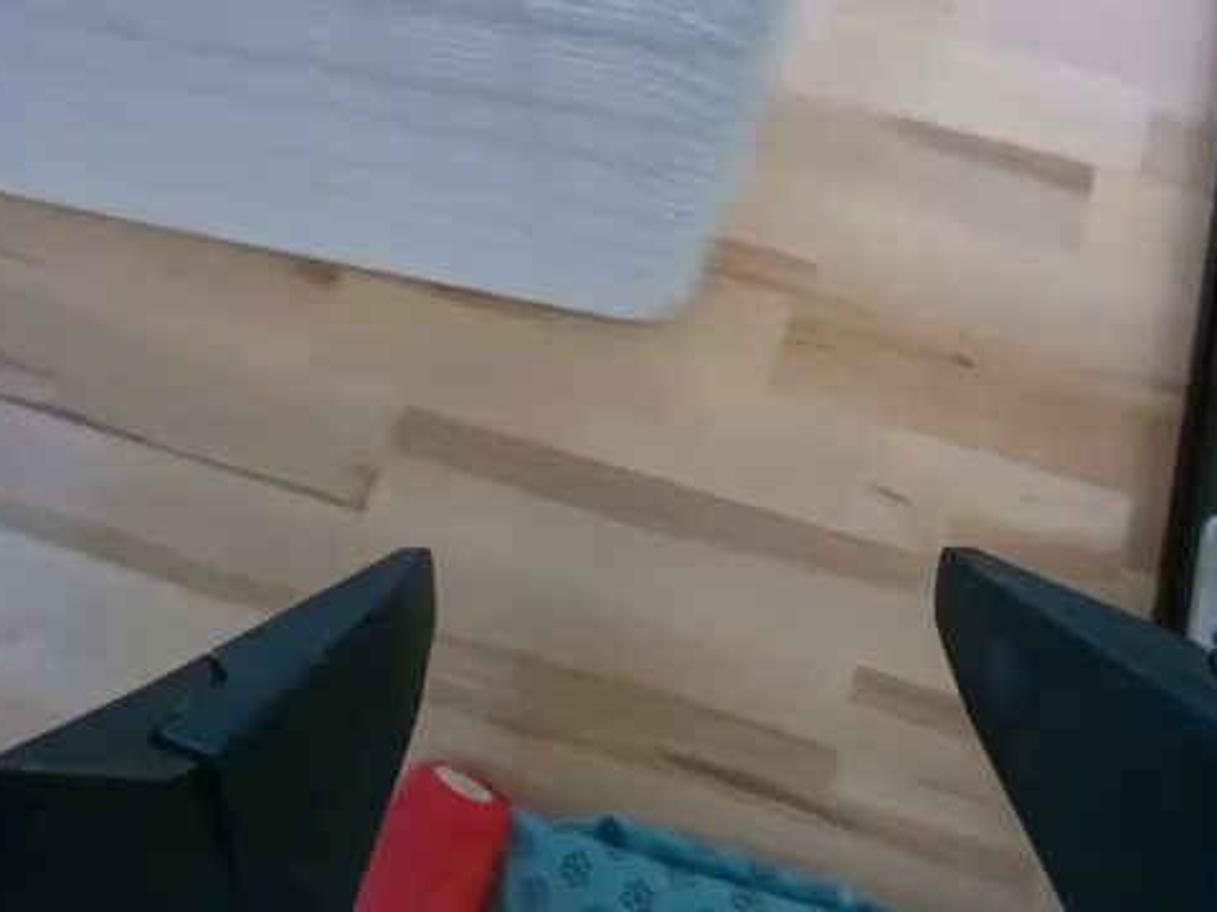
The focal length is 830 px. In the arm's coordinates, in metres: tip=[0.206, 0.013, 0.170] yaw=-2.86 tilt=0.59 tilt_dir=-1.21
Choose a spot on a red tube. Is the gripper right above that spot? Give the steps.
Red tube: pixel (424, 837)
Spot straight below the gripper: (686, 628)
Error right in the image: about -0.081 m
Error up in the image: about -0.064 m
Image right, in the arm's axes = (cos(yaw), sin(yaw)) = (cos(-2.86), sin(-2.86)) = (-0.961, -0.278)
Image up, in the arm's axes = (-sin(yaw), cos(yaw)) = (0.278, -0.961)
Move = error right * image right + error up * image up = -0.081 * (-0.961, -0.278) + (-0.064) * (0.278, -0.961) = (0.060, 0.084) m
New position = tip + move = (0.206, 0.013) + (0.060, 0.084) = (0.266, 0.097) m
Length of the move = sqrt(0.060^2 + 0.084^2) = 0.103 m
Lined up (within 0.02 m)? 0.103 >= 0.02, so no
